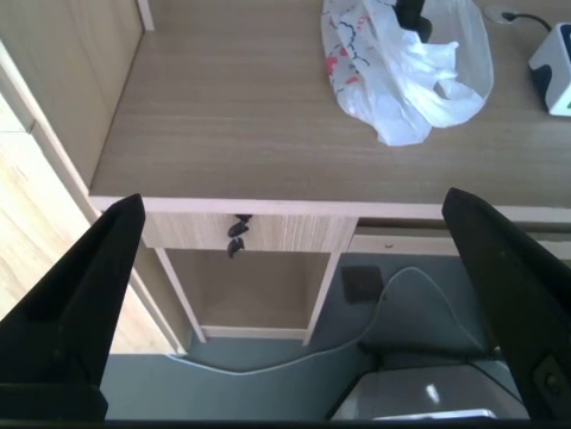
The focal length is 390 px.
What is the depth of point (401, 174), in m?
0.453
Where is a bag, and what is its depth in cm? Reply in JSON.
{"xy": [413, 85], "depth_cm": 40.3}
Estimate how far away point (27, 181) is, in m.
0.392
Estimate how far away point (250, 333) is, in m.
0.988
